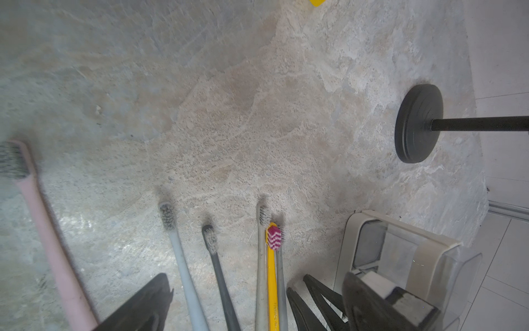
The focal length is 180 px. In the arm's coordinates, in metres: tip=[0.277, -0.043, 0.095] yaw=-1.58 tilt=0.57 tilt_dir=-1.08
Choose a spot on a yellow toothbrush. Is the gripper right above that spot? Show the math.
Yellow toothbrush: at (272, 235)
Spot straight below the gripper: (212, 216)
Offset right in the picture ≈ 0.054 m
Offset up in the picture ≈ -0.024 m
Picture right, in the arm's axes = (cos(yaw), sin(yaw)) = (cos(-1.58), sin(-1.58)) = (-0.009, -1.000)
Picture up, in the arm's axes = (-sin(yaw), cos(yaw)) = (1.000, -0.009)
Move = offset right × picture right + offset up × picture up = 0.054 × (-0.009, -1.000) + (-0.024) × (1.000, -0.009) = (-0.024, -0.054) m
New position = tip + move = (0.277, -0.043) + (-0.024, -0.054) = (0.253, -0.097) m
Distance to move = √((-0.024)² + (-0.054)²) = 0.059 m
Lined up (within 0.02 m)? 0.059 ≥ 0.02, so no
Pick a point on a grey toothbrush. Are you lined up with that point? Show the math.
Grey toothbrush: at (197, 317)
Spot straight below the gripper: (212, 216)
Offset right in the picture ≈ -0.019 m
Offset up in the picture ≈ -0.092 m
Picture right, in the arm's axes = (cos(yaw), sin(yaw)) = (cos(-1.58), sin(-1.58)) = (-0.009, -1.000)
Picture up, in the arm's axes = (-sin(yaw), cos(yaw)) = (1.000, -0.009)
Move = offset right × picture right + offset up × picture up = -0.019 × (-0.009, -1.000) + (-0.092) × (1.000, -0.009) = (-0.092, 0.020) m
New position = tip + move = (0.277, -0.043) + (-0.092, 0.020) = (0.185, -0.023) m
Distance to move = √((-0.092)² + 0.020²) = 0.094 m
Lined up (within 0.02 m)? 0.094 ≥ 0.02, so no
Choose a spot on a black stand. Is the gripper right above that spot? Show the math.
Black stand: at (419, 124)
Spot straight below the gripper: (212, 216)
Offset right in the picture ≈ 0.308 m
Offset up in the picture ≈ 0.079 m
Picture right, in the arm's axes = (cos(yaw), sin(yaw)) = (cos(-1.58), sin(-1.58)) = (-0.009, -1.000)
Picture up, in the arm's axes = (-sin(yaw), cos(yaw)) = (1.000, -0.009)
Move = offset right × picture right + offset up × picture up = 0.308 × (-0.009, -1.000) + 0.079 × (1.000, -0.009) = (0.076, -0.309) m
New position = tip + move = (0.277, -0.043) + (0.076, -0.309) = (0.353, -0.352) m
Distance to move = √(0.076² + (-0.309)²) = 0.318 m
Lined up (within 0.02 m)? 0.318 ≥ 0.02, so no
